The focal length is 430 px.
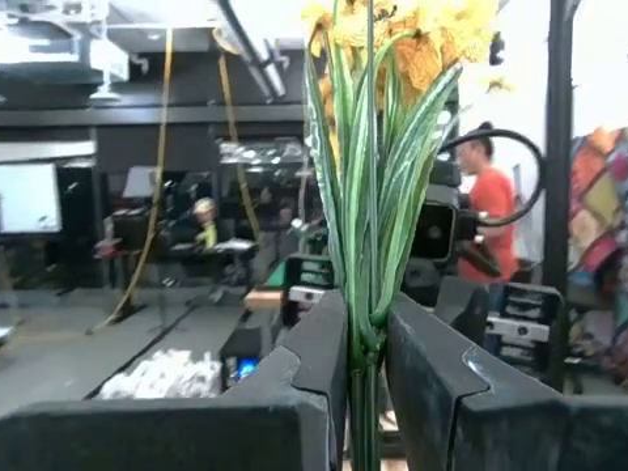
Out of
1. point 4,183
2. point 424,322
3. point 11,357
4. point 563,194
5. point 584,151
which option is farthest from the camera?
point 4,183

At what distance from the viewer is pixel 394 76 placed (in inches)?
4.47

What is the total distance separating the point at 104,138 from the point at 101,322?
6.314 feet

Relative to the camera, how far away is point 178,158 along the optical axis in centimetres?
458.9

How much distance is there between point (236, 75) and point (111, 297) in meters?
2.779

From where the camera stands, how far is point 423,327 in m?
0.082

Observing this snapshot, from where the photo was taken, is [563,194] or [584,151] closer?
[563,194]

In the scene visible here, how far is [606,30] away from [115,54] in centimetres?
433.0

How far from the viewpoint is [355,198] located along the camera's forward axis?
106mm

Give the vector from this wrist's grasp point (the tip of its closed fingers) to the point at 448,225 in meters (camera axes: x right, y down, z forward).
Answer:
(0.079, -0.027, 0.181)

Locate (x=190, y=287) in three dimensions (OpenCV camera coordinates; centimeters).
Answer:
(-134.6, 56.6, 466.1)

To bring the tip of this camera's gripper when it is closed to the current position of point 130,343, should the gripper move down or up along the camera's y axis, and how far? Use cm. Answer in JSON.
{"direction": "down", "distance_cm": 92.5}

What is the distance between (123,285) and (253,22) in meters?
2.921

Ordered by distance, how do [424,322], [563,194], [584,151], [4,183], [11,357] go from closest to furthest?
[424,322], [563,194], [584,151], [11,357], [4,183]

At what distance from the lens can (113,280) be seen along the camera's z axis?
176.18 inches

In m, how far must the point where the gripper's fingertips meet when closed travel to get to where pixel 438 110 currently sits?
0.058

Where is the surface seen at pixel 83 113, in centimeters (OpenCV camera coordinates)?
(-241.7, -128.1, 449.3)

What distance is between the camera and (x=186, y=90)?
4507 mm

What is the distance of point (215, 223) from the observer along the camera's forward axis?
4565mm

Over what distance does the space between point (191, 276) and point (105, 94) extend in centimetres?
210.4

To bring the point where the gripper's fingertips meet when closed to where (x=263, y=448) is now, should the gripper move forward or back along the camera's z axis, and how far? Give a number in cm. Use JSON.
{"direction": "back", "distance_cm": 7.3}

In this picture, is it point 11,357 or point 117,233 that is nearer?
point 11,357

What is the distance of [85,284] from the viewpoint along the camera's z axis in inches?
178.45

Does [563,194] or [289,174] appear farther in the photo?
[289,174]

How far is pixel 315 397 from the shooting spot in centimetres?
5.8

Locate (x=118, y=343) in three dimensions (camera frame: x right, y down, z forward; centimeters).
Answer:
(-170.9, 94.6, 373.1)

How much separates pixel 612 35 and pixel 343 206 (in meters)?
4.131
